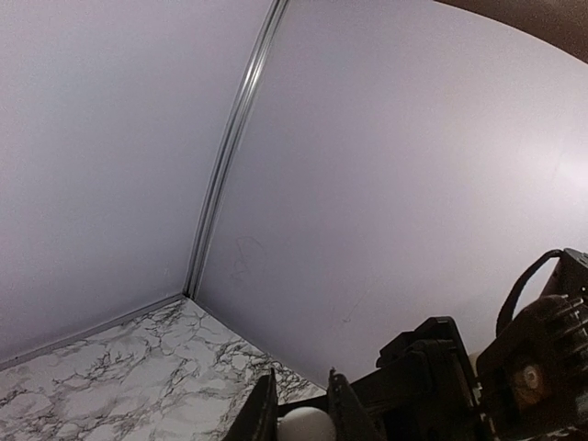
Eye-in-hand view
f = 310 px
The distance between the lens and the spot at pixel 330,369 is 0.74 m.
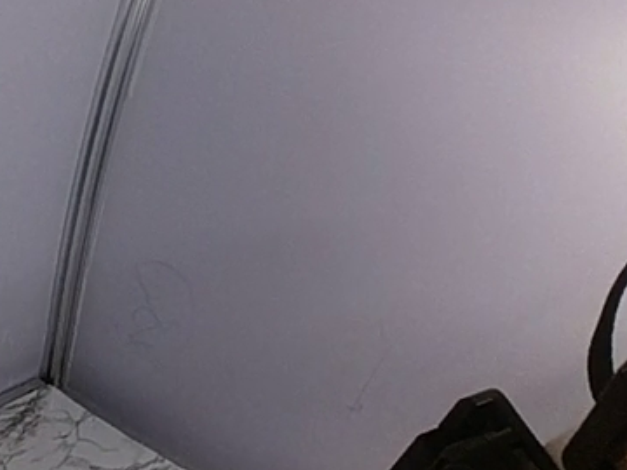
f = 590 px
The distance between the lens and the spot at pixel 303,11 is 0.66 m.
